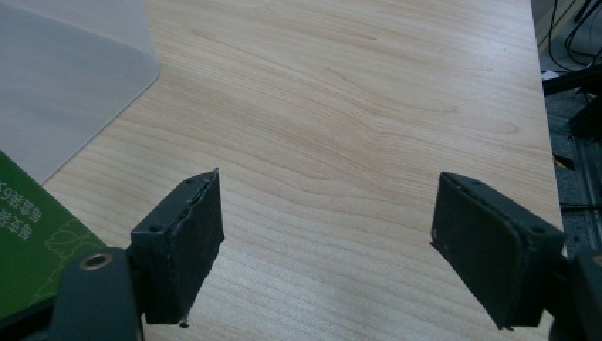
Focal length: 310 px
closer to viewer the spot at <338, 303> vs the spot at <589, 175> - the spot at <338, 303>
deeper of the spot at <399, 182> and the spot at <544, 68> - the spot at <544, 68>
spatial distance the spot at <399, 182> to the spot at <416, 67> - 115 millimetres
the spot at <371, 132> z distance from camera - 200 millimetres
